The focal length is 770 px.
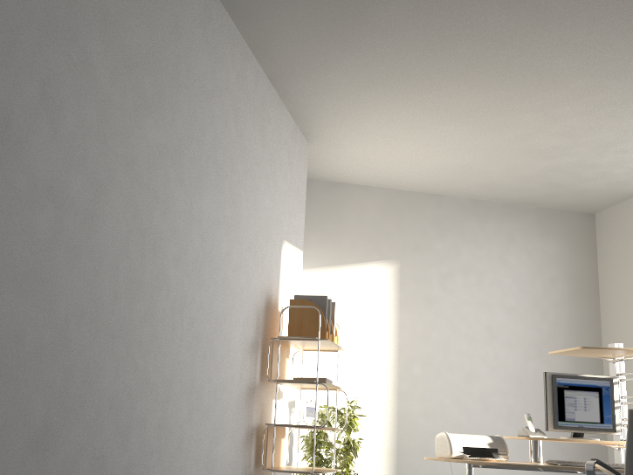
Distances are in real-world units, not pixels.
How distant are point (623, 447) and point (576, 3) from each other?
3.09 m

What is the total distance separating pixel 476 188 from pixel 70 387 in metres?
4.89

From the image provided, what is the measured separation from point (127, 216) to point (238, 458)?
6.06ft

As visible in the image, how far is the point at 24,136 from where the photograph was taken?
90.8 inches

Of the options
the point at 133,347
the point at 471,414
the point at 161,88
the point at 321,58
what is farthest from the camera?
the point at 471,414

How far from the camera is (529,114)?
5.26 m

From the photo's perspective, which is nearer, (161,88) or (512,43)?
(161,88)

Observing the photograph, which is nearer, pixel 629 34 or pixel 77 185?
pixel 77 185

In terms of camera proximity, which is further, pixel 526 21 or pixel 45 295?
pixel 526 21

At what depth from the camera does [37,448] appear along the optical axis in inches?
93.1

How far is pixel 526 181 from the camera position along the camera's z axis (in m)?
6.58

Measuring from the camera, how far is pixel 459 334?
6.77 metres

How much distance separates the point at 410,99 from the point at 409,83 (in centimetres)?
25

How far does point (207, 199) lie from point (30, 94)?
60.2 inches

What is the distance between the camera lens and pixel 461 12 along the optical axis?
4035 millimetres

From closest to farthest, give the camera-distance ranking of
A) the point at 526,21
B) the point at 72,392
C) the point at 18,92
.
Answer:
1. the point at 18,92
2. the point at 72,392
3. the point at 526,21

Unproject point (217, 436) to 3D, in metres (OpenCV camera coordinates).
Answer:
(-0.50, 1.00, 3.93)

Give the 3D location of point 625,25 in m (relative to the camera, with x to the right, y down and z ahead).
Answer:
(1.63, -1.12, 4.10)

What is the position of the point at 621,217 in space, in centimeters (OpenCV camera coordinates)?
(273, -18, 701)

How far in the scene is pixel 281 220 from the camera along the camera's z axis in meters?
5.17

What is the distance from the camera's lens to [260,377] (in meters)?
4.66

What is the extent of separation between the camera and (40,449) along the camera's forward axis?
7.82 feet

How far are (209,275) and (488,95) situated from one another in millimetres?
2287
